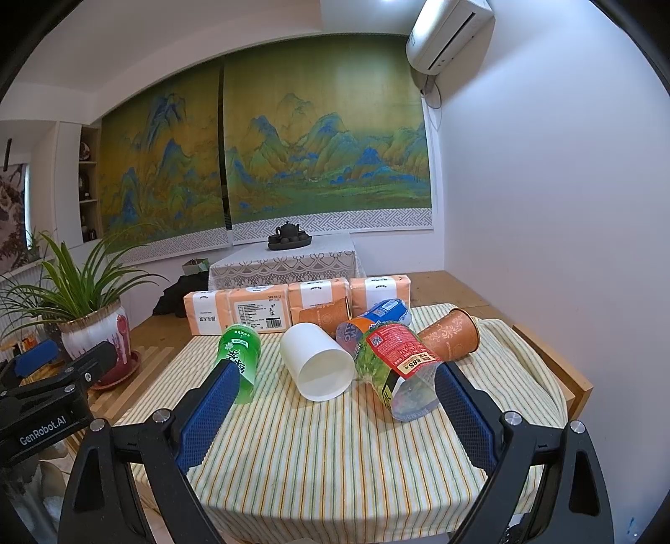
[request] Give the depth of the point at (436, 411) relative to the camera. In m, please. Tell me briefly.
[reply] I'd estimate 0.263m.
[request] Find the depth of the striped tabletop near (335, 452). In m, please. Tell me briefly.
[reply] Looks like 0.227m.
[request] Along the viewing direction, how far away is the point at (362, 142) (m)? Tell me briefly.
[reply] I'd estimate 1.598m.
